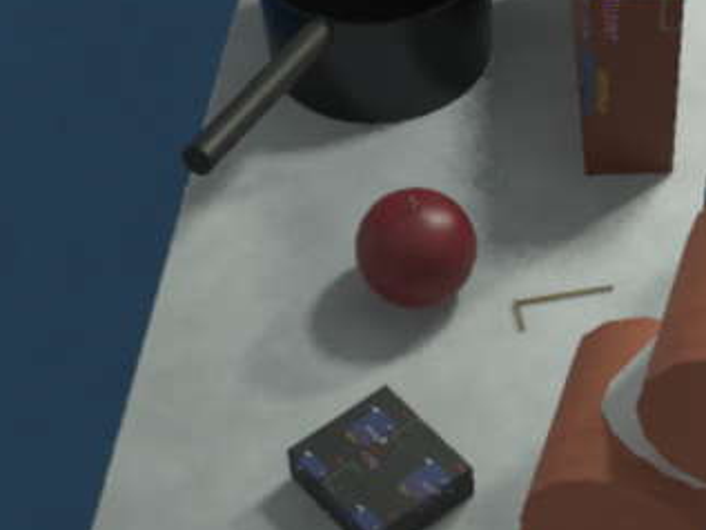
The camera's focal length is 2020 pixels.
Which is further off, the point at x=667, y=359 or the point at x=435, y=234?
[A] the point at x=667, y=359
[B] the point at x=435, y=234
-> B
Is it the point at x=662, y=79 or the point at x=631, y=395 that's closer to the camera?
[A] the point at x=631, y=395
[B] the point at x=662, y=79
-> A
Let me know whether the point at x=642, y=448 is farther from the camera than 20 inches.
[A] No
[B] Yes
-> B
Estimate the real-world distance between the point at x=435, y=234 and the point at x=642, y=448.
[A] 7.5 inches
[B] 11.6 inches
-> B
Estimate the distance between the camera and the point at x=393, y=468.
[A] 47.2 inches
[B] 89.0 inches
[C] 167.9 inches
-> A
